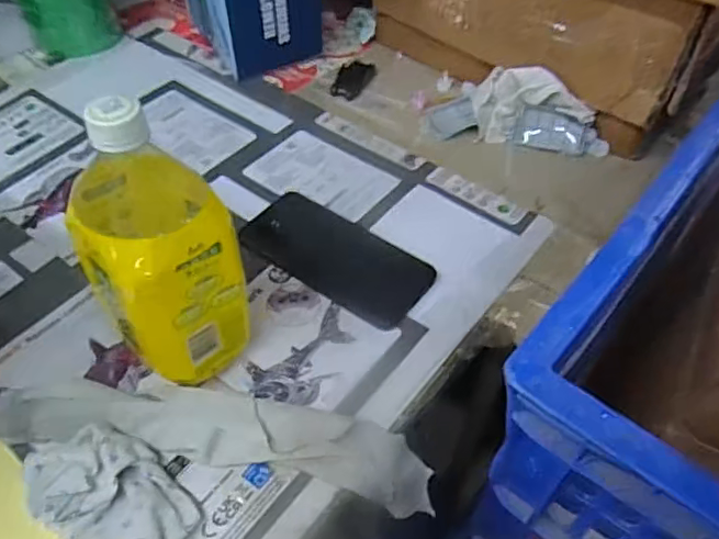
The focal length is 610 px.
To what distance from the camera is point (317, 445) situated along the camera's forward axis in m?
0.400

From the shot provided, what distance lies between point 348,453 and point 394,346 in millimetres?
98

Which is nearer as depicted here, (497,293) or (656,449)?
(656,449)

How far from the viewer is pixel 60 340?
0.465 metres

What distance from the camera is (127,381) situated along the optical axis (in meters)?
0.443

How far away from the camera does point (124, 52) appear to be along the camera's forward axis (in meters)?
0.739

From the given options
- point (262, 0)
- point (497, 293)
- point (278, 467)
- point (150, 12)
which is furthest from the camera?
point (150, 12)

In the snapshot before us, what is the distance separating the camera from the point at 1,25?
0.765 m

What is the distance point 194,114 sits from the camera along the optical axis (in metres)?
0.658

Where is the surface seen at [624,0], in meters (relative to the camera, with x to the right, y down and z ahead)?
(0.224, -0.226, 0.539)

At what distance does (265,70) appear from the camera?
0.704m

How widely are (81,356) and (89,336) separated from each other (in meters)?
0.019

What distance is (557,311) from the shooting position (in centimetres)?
37.4

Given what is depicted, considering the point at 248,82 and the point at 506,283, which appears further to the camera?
the point at 248,82

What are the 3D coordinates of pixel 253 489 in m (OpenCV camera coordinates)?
(-0.070, 0.143, 0.390)

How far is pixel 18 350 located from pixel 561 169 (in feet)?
1.685

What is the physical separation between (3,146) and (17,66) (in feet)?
0.494

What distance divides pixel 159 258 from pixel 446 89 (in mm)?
454

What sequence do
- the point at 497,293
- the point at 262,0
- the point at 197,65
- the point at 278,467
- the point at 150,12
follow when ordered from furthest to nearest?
the point at 150,12, the point at 197,65, the point at 262,0, the point at 497,293, the point at 278,467

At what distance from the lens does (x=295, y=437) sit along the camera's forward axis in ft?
1.315

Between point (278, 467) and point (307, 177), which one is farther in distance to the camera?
point (307, 177)

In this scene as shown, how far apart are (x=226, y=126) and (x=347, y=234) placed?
0.209 m

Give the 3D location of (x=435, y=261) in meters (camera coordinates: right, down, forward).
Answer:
(0.064, -0.006, 0.520)
